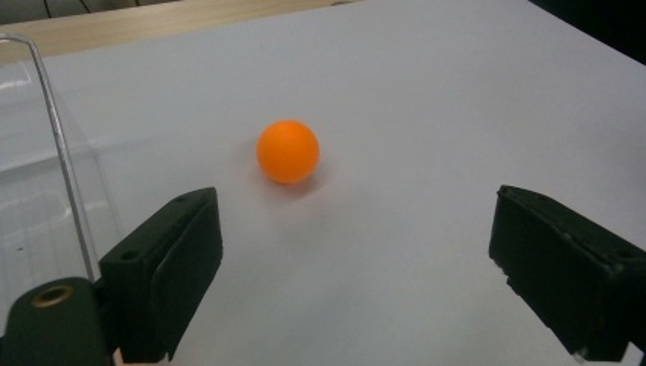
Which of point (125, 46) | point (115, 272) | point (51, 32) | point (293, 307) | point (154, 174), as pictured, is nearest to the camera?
point (115, 272)

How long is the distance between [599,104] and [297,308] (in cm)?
36.8

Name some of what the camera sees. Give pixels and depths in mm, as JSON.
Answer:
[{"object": "ball", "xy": [287, 151], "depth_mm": 195}]

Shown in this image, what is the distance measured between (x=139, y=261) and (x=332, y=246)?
144 millimetres

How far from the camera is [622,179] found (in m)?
0.271

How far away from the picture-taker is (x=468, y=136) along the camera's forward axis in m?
0.275

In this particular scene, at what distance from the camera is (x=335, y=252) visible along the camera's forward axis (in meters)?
0.195

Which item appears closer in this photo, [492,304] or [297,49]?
[492,304]

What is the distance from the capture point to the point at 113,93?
24.6 cm

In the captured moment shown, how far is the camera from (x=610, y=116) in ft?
1.062

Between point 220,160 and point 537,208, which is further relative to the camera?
point 220,160

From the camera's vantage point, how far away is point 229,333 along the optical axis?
0.528 feet

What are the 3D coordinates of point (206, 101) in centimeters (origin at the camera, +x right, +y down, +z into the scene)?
(-8.9, -6.3, 25.5)

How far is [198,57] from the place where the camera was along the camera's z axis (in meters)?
0.286

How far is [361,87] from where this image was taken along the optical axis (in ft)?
0.965

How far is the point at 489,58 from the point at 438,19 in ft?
0.281

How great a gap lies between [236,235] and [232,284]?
0.095ft

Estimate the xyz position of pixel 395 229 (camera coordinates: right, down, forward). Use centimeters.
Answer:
(4.7, 3.0, 21.1)
